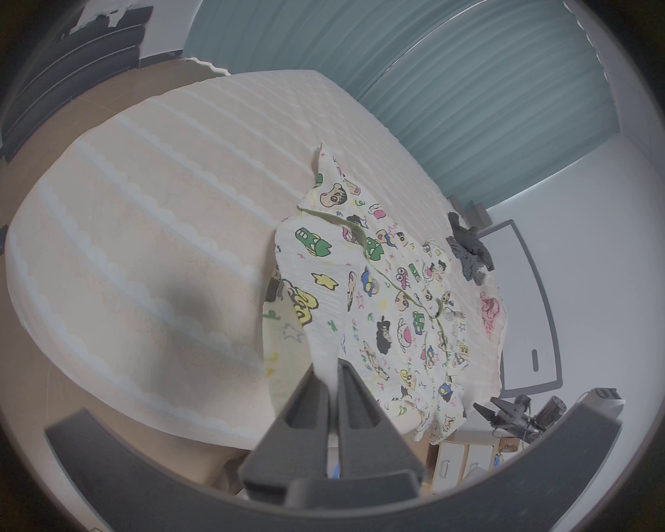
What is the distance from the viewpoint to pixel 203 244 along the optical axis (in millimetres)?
162

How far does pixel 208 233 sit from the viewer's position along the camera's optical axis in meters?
0.169

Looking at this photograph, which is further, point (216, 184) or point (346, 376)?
point (216, 184)

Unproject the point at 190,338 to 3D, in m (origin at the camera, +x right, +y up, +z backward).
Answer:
(-0.125, -0.064, -0.126)

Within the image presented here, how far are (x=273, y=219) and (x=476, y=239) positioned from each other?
3.450 ft

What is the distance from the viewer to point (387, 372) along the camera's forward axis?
0.746 feet

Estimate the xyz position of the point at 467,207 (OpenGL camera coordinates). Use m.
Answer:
(1.493, 0.649, -1.638)

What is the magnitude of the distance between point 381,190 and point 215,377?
1.729 ft

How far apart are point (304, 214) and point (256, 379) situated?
0.220m

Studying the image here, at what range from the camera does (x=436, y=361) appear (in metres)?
0.344

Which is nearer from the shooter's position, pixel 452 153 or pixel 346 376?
pixel 346 376

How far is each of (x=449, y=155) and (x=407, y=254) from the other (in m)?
1.480

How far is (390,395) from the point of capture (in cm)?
20.9

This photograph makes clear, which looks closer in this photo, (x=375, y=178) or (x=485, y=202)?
(x=375, y=178)

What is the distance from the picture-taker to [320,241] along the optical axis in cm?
21.6

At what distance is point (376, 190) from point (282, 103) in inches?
13.79

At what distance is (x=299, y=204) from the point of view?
0.864 feet

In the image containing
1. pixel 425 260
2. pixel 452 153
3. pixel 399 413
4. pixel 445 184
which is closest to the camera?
pixel 399 413

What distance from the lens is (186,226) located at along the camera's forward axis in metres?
0.156

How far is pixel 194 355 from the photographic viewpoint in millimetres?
123

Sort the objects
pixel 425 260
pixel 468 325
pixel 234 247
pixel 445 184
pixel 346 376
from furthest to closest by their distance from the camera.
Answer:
pixel 445 184 → pixel 468 325 → pixel 425 260 → pixel 234 247 → pixel 346 376

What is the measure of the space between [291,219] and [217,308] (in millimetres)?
137

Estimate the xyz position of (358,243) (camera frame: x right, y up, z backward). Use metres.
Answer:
(0.040, 0.036, -0.277)
